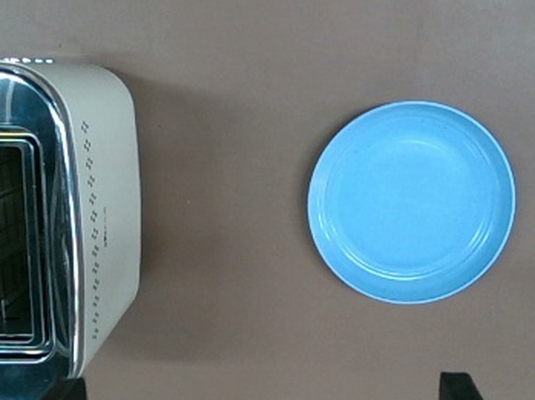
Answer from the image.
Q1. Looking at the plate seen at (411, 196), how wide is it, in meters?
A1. 0.198 meters

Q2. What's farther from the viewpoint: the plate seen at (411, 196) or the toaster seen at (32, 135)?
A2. the plate

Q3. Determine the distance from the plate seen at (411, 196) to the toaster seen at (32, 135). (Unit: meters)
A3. 0.346 meters

